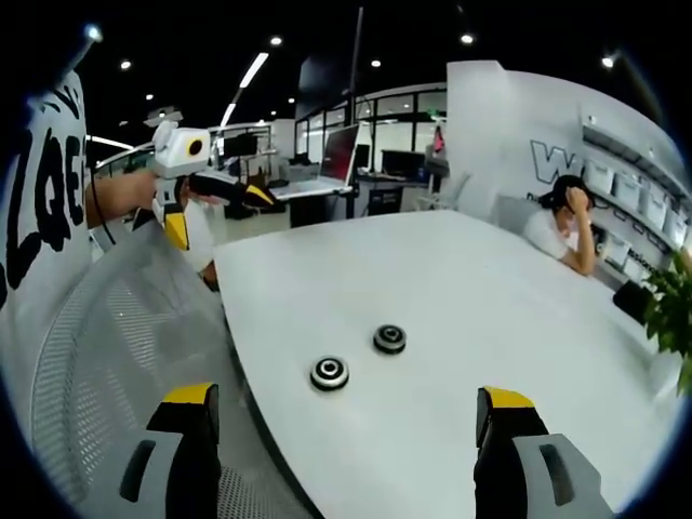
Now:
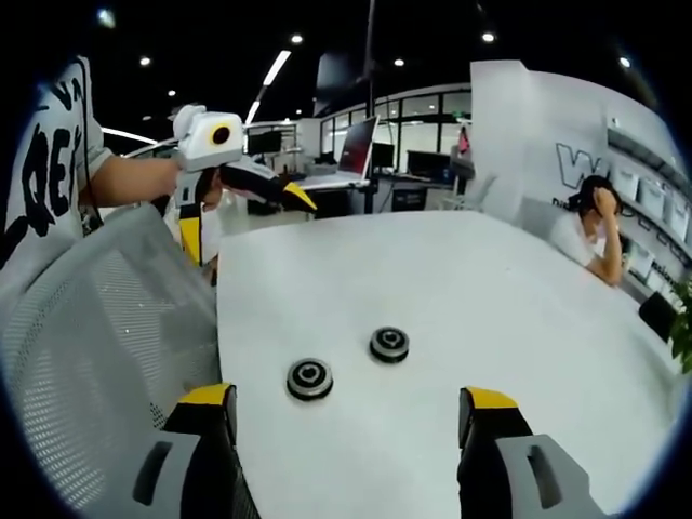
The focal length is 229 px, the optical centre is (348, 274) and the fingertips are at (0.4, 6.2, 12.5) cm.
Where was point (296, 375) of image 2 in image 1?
[319, 370]
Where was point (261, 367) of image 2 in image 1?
[280, 363]
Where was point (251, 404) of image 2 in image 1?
[280, 397]
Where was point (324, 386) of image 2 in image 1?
[342, 379]
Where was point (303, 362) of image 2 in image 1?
[323, 359]
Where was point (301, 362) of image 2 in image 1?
[321, 359]
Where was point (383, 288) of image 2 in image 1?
[377, 289]
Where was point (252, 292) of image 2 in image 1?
[257, 298]
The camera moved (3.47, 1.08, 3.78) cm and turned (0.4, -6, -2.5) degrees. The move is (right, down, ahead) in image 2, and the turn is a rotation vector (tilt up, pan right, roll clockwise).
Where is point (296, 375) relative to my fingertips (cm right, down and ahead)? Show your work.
In image 1: (319, 370)
Lens distortion: small
With the camera's turn undone = (319, 370) rotated by (-0.4, 6, 2.5) degrees = (339, 370)
Disparity in x = 339 - 296 = 43 px
Pixels from centre = 339 - 348 = -9 px
Depth = (focal length × move right - pixels from centre × move ahead) / disparity = (229 × 3.47 - (-9) × 3.78) / 43 = (794.63 - (-34.02)) / 43 = 828.65 / 43 = 19.3 cm
Right of the camera ≈ -4.8 cm
Down from the camera ≈ 9.3 cm
From the fingertips = (right, down, depth) - fingertips = (-4.8, 9.3, 19.3) - (0.4, 6.2, 12.5) = (-5.2, 3.1, 6.8) cm
Would closing now pinch that exact spot? no
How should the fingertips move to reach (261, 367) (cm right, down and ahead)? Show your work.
In image 1: (280, 363)
Lens distortion: too large to triangulate
Depth ≈ 21.6 cm
Right of the camera ≈ -9.2 cm
Down from the camera ≈ 9.8 cm
From the fingertips = (right, down, depth) - fingertips = (-9.2, 9.8, 21.6) - (0.4, 6.2, 12.5) = (-9.6, 3.6, 9.1) cm
Would closing now pinch that exact spot? no
